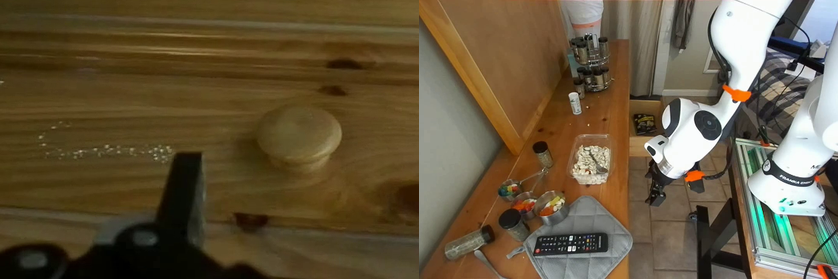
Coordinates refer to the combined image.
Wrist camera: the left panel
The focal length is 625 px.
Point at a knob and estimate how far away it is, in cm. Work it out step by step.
Location: (299, 136)
Edges: (257, 127), (338, 147)
Size in pixels = sqrt((338 - 257)^2 + (147 - 127)^2) = 83 px
True size: about 4.3 cm
Distance = focal length * true size / size in pixels = 625 * 4.3 / 83 = 32.4 cm
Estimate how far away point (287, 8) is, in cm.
46.1
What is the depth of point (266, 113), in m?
0.365
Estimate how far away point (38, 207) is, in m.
0.313
